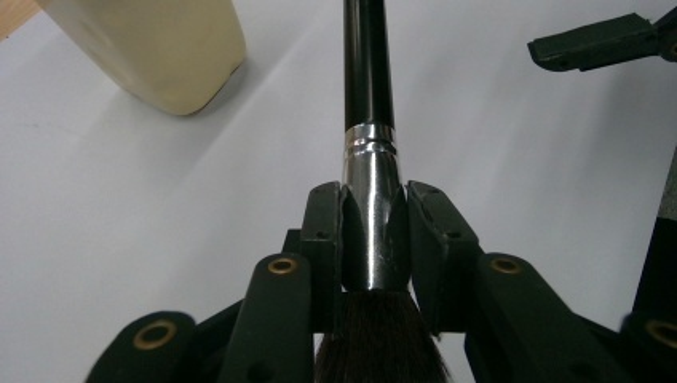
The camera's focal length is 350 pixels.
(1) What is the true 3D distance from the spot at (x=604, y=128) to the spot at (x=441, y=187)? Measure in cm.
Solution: 11.9 cm
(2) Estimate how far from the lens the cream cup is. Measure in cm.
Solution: 19.5 cm
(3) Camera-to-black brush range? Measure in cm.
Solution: 9.7 cm
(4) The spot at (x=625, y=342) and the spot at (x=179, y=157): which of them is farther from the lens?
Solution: The spot at (x=179, y=157)
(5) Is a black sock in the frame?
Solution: No
